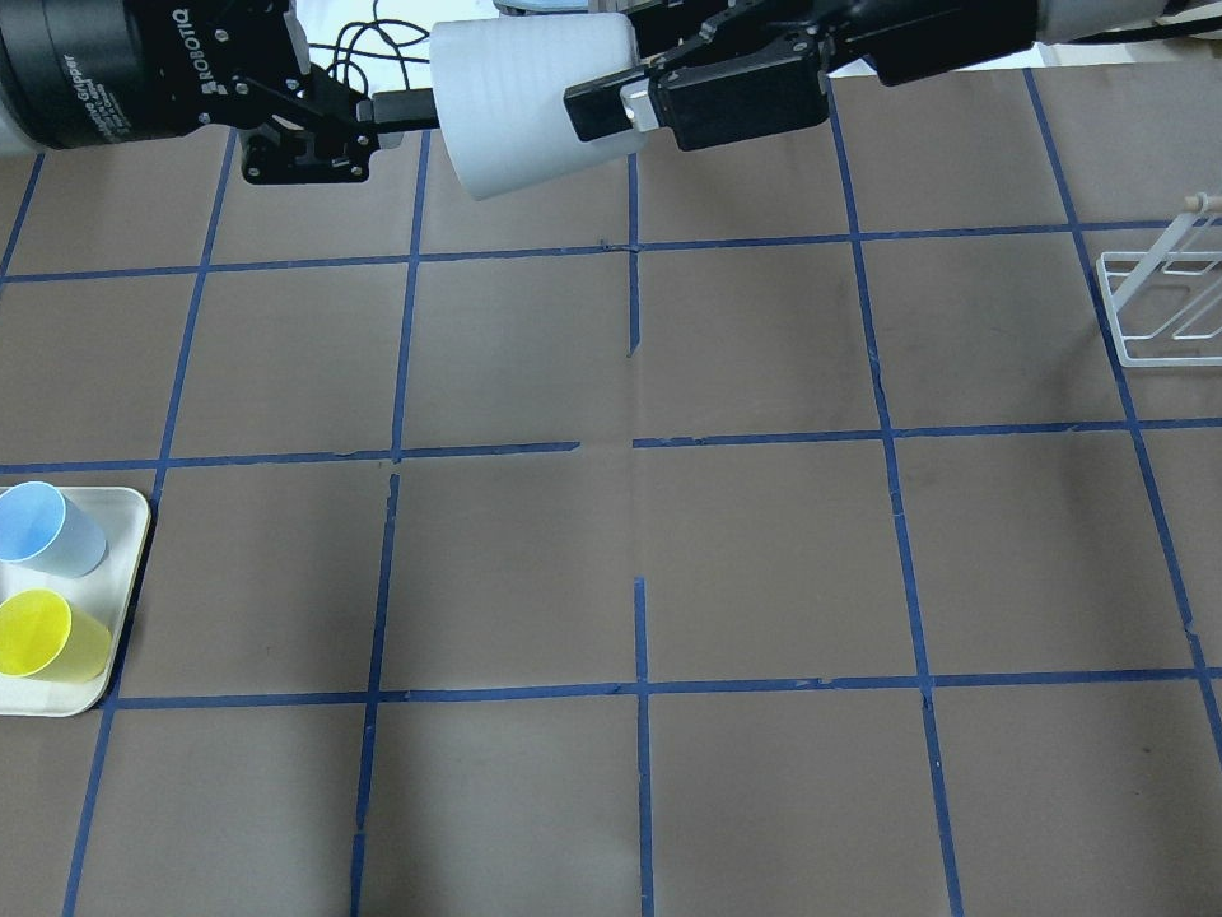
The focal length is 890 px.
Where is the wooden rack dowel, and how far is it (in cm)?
(1190, 203), 76.0 cm
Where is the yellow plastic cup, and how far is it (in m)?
(32, 633), 0.804 m
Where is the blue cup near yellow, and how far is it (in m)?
(28, 521), 0.841 m
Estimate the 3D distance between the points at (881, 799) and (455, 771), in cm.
36.1
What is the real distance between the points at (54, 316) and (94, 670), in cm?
42.4
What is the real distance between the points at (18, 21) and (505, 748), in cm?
61.6
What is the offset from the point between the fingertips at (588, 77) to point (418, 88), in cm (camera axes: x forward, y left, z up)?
-3.1, 6.9, -1.8
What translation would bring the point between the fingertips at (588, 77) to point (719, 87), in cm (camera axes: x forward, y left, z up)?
-7.2, -5.0, -3.4
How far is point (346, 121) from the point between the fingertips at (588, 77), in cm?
11.3
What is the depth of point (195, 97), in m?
0.39
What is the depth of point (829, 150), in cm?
102.7
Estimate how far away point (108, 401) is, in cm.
94.2
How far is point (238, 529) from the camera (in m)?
0.87
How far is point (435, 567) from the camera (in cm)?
84.0
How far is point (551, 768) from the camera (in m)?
0.76
